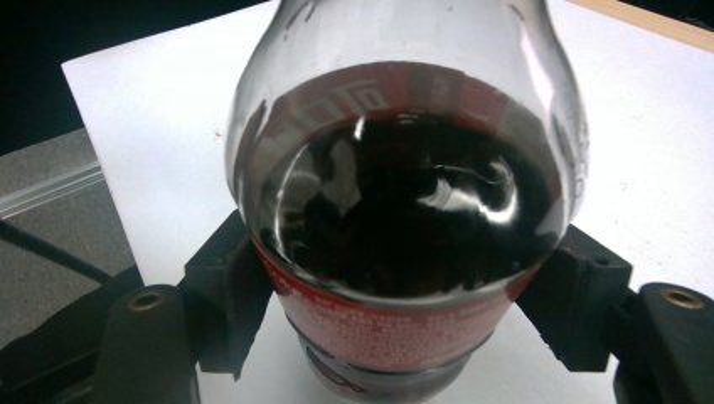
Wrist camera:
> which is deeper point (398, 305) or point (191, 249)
Point (191, 249)
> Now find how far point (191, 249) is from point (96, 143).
Roughly 13.9 centimetres
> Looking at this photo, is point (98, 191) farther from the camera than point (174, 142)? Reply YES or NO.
YES
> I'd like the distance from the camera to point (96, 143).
Roughly 27.8 centimetres
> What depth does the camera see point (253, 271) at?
Roughly 8.5 centimetres
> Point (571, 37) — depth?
Roughly 35.6 centimetres
